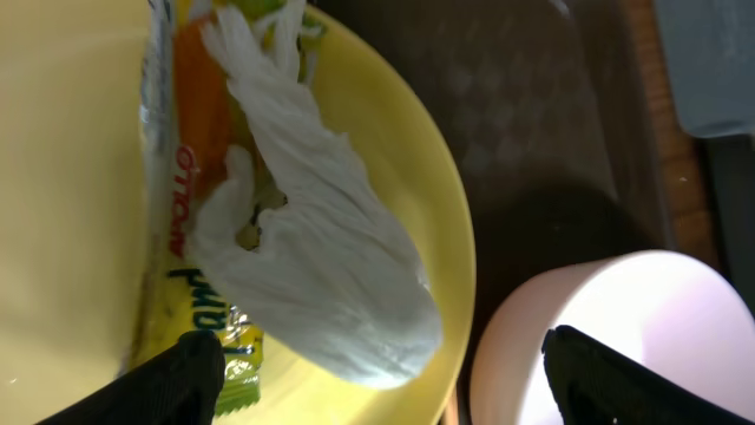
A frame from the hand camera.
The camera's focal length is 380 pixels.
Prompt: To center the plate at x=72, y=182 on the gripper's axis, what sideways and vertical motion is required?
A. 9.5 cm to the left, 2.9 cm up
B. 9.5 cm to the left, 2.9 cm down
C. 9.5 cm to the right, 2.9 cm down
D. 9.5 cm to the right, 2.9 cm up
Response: A

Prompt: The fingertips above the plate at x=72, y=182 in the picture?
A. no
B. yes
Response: A

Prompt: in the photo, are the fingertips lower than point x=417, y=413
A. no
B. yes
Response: A

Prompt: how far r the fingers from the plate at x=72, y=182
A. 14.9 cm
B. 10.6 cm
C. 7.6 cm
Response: B

